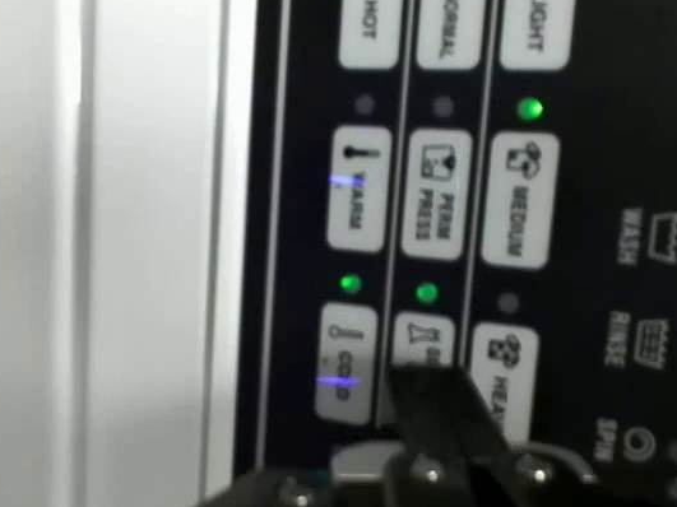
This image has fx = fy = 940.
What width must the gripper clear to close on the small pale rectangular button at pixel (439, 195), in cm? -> It's about 1.2 centimetres across.
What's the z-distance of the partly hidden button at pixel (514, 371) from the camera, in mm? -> Estimated at 181 millimetres.
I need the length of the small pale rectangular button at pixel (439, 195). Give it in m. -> My estimate is 0.026 metres.
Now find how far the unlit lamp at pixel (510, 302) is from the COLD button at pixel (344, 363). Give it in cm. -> Estimated: 3.8 centimetres.
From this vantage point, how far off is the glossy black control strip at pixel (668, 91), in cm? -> That's 16.3 centimetres.
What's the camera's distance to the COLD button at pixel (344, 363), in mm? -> That's 200 millimetres.
